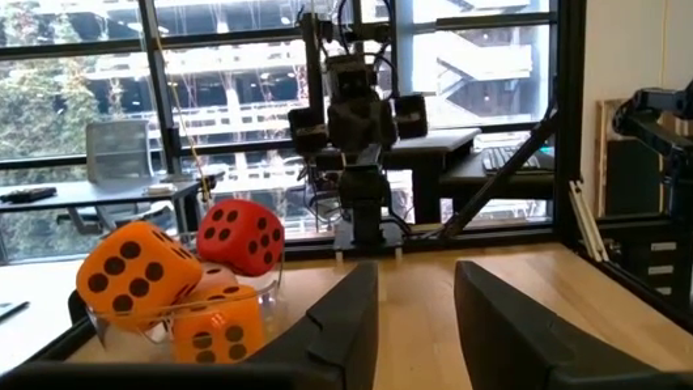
The distance separating the dice at pixel (242, 232) from the fingertips is 435 mm.
